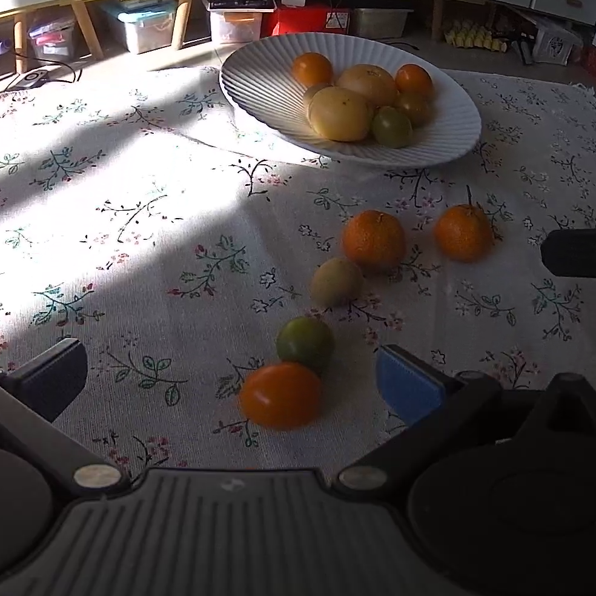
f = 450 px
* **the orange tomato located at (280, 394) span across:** 1.4 in
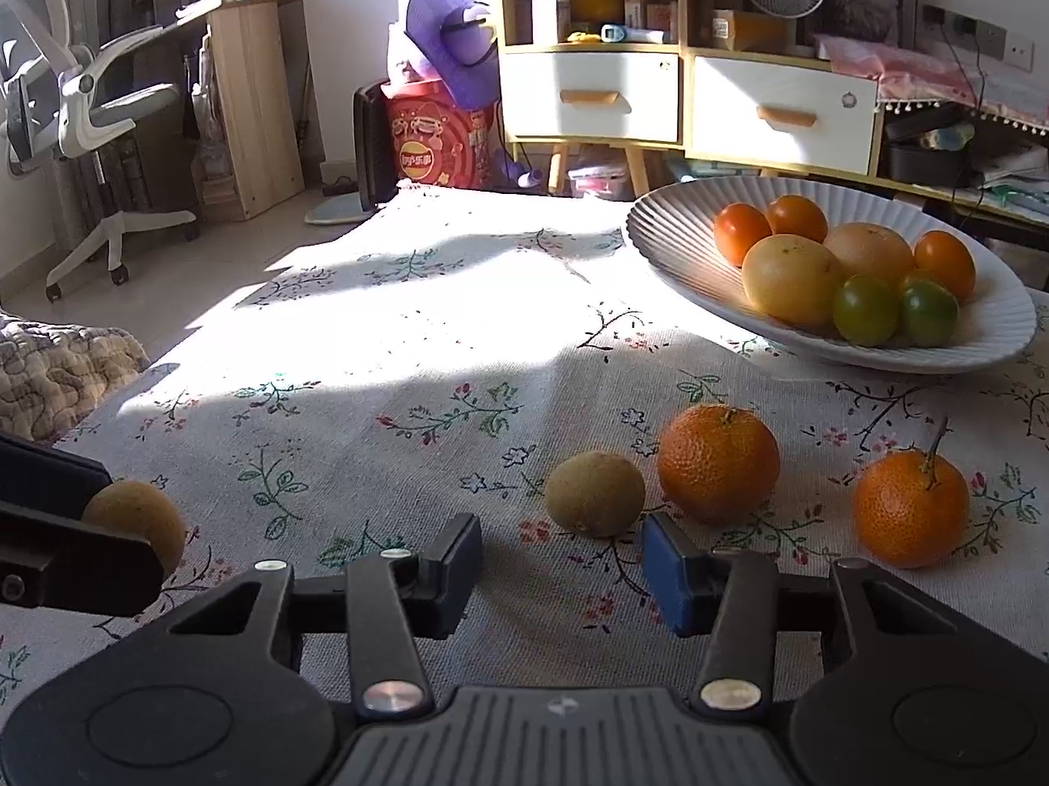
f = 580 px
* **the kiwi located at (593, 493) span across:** 1.1 in
